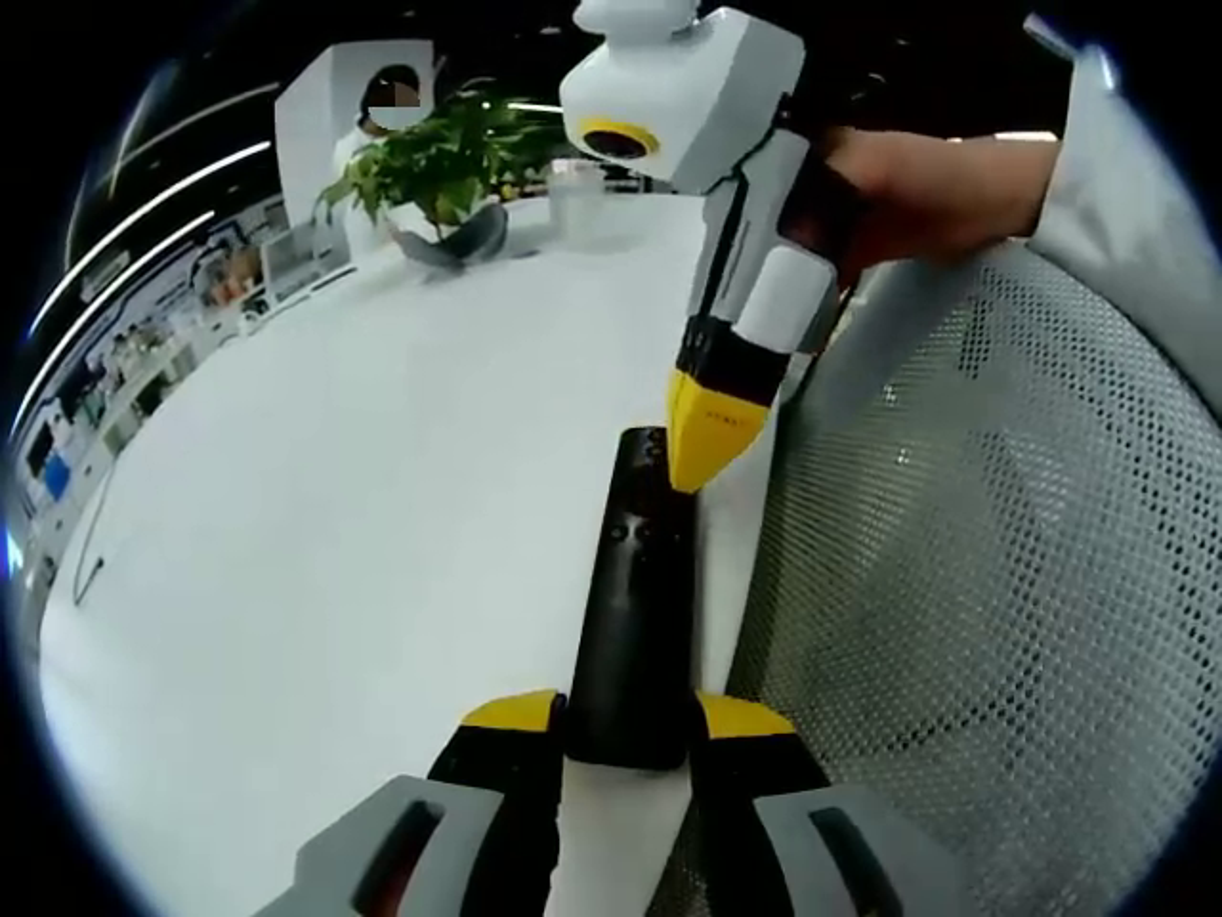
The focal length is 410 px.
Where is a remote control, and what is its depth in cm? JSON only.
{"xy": [631, 612], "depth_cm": 13.1}
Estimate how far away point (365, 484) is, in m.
0.200
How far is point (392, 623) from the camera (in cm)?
14.4
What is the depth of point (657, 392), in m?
0.247
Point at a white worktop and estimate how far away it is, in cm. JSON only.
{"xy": [344, 516], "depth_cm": 18.4}
